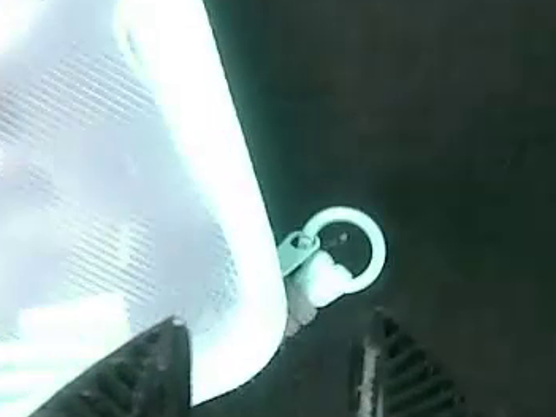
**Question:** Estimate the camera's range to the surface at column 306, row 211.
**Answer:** The surface at column 306, row 211 sits about 201 mm away.

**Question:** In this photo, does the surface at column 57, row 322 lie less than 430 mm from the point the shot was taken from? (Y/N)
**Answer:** Y

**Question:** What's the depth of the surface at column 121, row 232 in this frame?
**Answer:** The surface at column 121, row 232 sits about 190 mm away.

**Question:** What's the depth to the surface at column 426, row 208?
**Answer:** The depth is 204 mm.

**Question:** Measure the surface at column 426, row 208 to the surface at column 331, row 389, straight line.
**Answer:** I'd say 59 mm.

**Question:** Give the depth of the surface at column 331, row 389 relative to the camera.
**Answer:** The camera is 207 mm from the surface at column 331, row 389.

